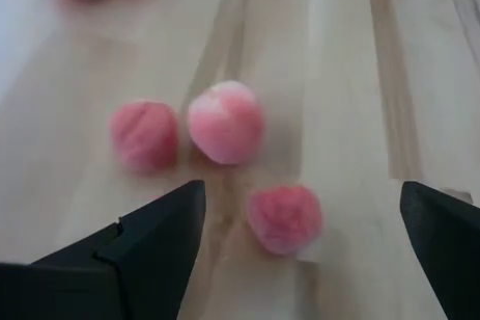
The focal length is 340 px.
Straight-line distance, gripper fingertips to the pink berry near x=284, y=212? About 14mm straight-line.
